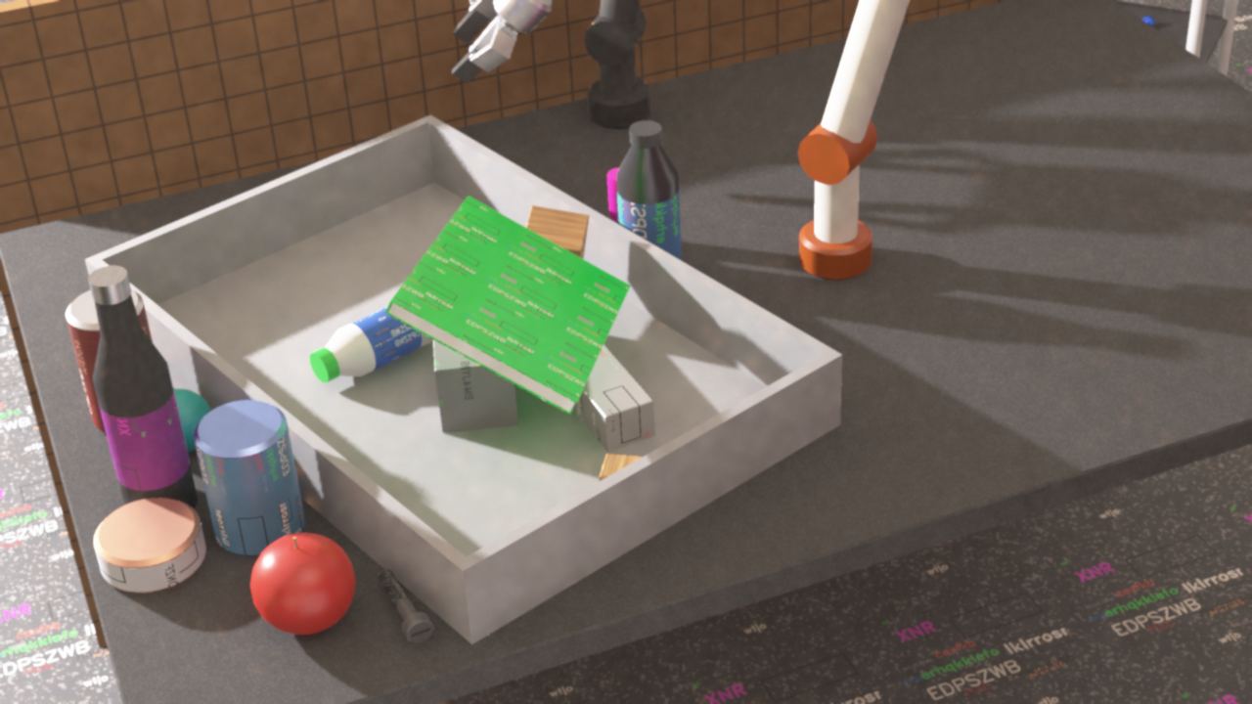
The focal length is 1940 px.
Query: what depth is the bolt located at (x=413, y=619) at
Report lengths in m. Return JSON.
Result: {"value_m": 1.48}
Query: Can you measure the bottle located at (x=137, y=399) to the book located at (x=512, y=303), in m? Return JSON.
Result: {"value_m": 0.32}
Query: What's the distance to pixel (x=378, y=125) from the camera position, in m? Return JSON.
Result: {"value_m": 2.20}
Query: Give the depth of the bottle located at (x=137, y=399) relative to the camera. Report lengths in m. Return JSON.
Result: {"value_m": 1.55}
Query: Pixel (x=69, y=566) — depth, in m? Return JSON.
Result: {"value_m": 2.57}
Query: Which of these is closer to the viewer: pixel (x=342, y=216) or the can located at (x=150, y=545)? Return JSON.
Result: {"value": "can located at (x=150, y=545)"}
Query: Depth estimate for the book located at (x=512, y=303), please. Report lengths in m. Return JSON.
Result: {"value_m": 1.64}
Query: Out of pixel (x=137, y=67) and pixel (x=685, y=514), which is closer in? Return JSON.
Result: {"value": "pixel (x=685, y=514)"}
